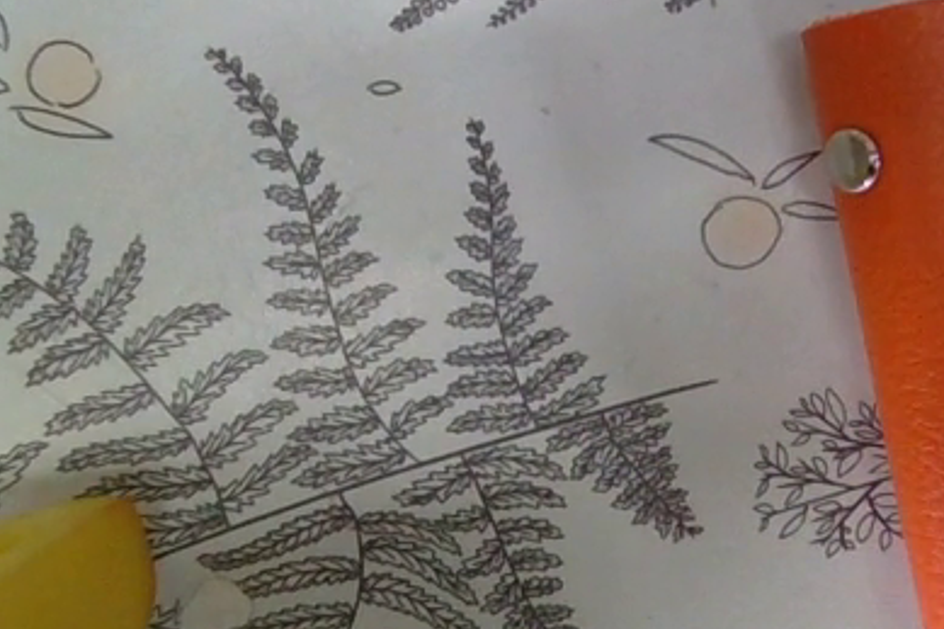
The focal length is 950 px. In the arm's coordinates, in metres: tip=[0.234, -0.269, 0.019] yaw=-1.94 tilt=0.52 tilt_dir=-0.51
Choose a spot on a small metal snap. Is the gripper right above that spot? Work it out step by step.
Small metal snap: at (852, 159)
Where the gripper would land: (613, 518)
Offset right in the image ≈ 0.023 m
Offset up in the image ≈ 0.038 m
Image right, in the arm's axes = (cos(yaw), sin(yaw)) = (cos(-1.94), sin(-1.94)) = (-0.361, -0.933)
Image up, in the arm's axes = (-sin(yaw), cos(yaw)) = (0.933, -0.361)
Move = offset right × image right + offset up × image up = 0.023 × (-0.361, -0.933) + 0.038 × (0.933, -0.361) = (0.027, -0.035) m
Goal = tip + move = (0.234, -0.269) + (0.027, -0.035) = (0.261, -0.304) m
Distance to move = √(0.027² + (-0.035)²) = 0.044 m
Lined up (within 0.02 m)? 0.044 ≥ 0.02, so no
